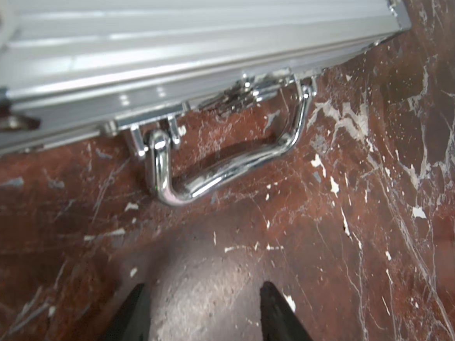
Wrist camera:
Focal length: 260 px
Question: For a student exercise: find the displacement, in the gripper frame, from the fingertips to the chrome handle.
Answer: 0.012 metres right, 0.019 metres up and 0.051 metres forward

